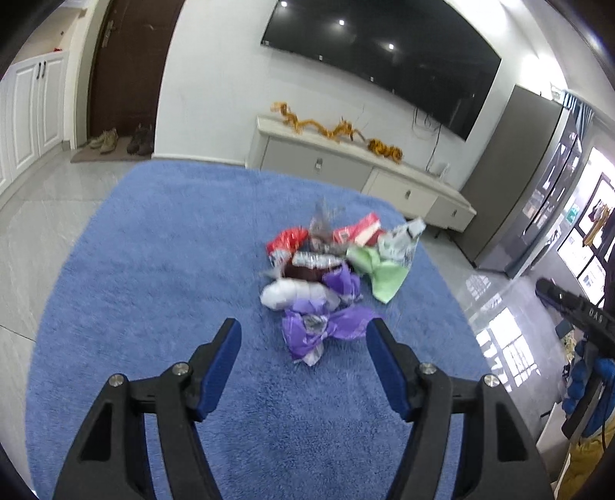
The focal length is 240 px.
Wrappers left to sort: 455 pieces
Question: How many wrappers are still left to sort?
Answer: 455 pieces

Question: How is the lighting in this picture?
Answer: The room is brightly lit, with light reflecting off the shiny floor on the right.

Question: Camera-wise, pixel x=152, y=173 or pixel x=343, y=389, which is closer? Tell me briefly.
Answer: Pixel x=343, y=389 is closest.

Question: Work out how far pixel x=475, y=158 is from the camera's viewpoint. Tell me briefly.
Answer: It's about 156.2cm away.

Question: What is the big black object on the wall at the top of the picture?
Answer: A flat-screen TV

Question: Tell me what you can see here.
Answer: A pile of colourful crumpled wrappers sits on a blue surface in front of your gripper, with a white cabinet, a large screen and a grey fridge behind it.

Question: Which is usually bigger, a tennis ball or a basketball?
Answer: A basketball

